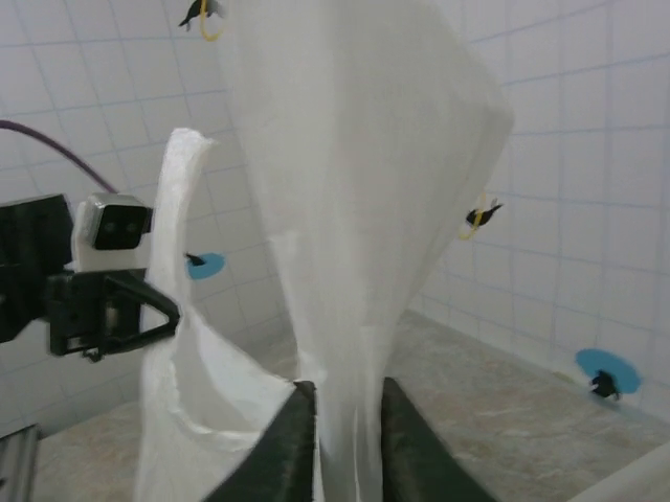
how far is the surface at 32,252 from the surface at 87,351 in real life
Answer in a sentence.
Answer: The actual distance between the surface at 87,351 and the surface at 32,252 is close to 104 mm.
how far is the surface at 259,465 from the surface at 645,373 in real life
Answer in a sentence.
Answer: The actual distance between the surface at 645,373 and the surface at 259,465 is close to 661 mm.
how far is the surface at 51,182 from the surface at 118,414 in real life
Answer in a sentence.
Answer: The actual distance between the surface at 118,414 and the surface at 51,182 is close to 418 mm.
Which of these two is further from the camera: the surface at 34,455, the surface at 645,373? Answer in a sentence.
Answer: When the surface at 34,455 and the surface at 645,373 are compared by camera distance, the farther is the surface at 34,455.
